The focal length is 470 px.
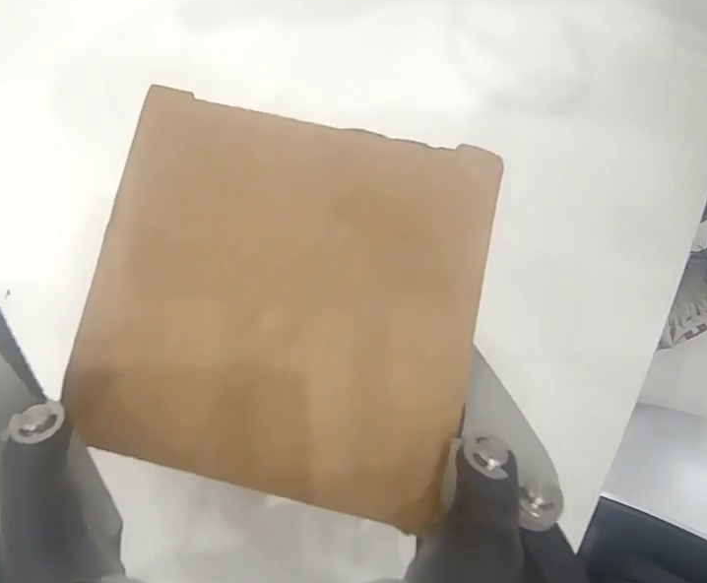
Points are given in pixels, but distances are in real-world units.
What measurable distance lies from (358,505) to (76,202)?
163 millimetres

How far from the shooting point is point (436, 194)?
108mm

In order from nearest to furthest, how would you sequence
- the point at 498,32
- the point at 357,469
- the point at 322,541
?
the point at 357,469, the point at 322,541, the point at 498,32

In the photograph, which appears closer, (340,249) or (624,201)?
(340,249)

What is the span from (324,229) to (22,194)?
0.152 meters

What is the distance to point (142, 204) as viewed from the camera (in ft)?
0.320

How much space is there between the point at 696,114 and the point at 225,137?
9.12 inches

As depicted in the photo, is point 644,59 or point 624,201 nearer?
point 624,201

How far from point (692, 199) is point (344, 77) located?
15.8 centimetres

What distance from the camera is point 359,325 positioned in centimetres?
9.9

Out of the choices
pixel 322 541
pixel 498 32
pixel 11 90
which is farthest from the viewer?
pixel 498 32

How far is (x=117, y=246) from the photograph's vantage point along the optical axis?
0.095 m

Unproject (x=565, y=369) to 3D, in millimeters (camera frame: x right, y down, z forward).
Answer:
(79, 30, 194)

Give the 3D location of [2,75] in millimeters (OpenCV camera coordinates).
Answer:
(-157, -100, 188)

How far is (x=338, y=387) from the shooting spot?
0.095 m

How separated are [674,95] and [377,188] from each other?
8.10 inches

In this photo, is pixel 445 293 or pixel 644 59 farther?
pixel 644 59

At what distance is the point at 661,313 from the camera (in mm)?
209

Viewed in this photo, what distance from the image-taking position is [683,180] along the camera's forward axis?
228 mm

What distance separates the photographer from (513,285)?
200mm

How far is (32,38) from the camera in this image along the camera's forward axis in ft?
0.643

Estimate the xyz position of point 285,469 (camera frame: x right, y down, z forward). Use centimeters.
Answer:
(-1.3, 3.5, 9.1)
